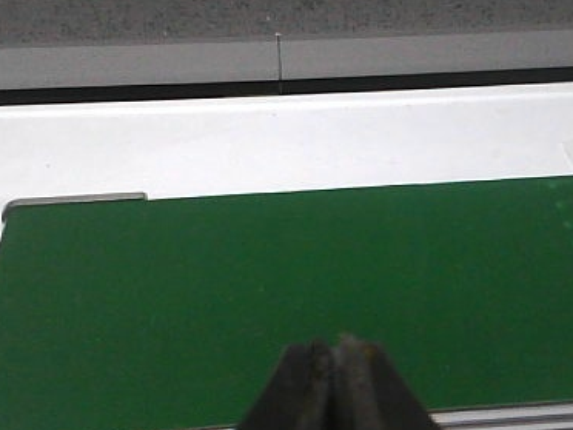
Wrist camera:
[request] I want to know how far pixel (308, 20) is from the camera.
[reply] 56.9 centimetres
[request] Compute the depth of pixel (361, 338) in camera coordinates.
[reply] 35.9 centimetres
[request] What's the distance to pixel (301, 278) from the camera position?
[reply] 38.7 centimetres
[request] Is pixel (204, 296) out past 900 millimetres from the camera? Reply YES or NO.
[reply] NO
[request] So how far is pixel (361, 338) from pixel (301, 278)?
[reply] 4.8 centimetres
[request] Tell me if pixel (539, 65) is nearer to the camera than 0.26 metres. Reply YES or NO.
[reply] NO
